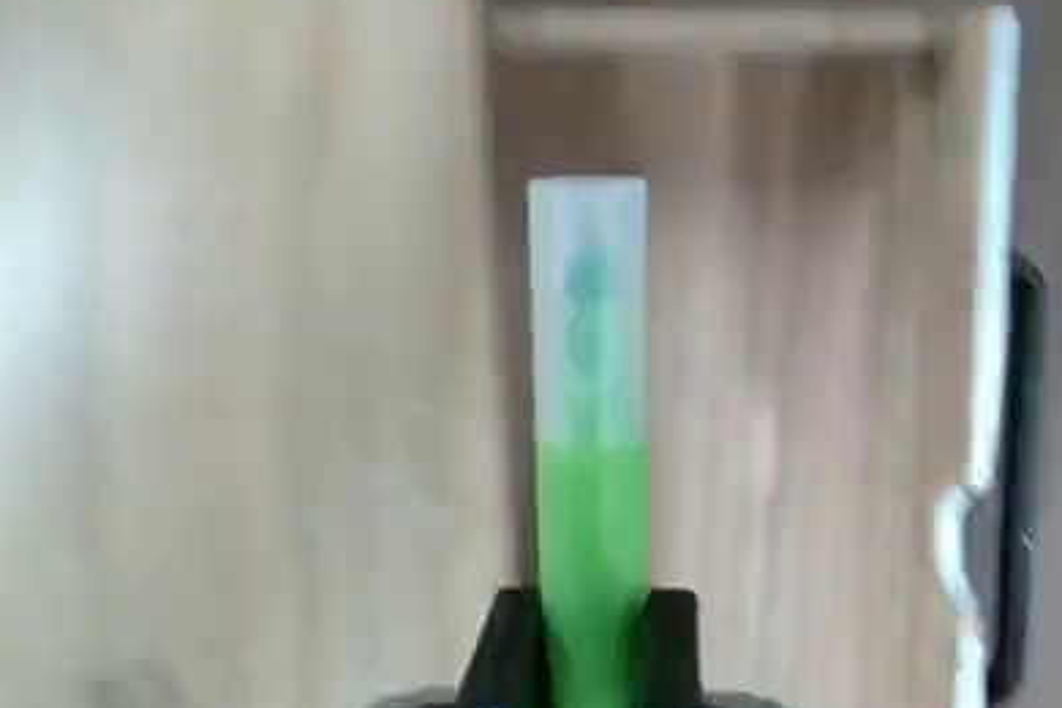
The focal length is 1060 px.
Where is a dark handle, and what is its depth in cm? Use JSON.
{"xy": [1027, 295], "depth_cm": 48.6}
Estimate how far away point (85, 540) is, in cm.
25.6
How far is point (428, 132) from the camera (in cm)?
24.9
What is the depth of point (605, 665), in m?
0.15
